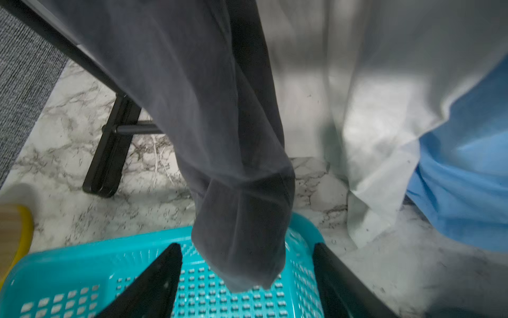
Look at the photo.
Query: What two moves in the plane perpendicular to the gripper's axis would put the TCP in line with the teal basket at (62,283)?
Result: Shift 23.2cm to the left and 14.5cm down.
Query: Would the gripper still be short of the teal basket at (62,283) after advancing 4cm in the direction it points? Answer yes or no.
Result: yes
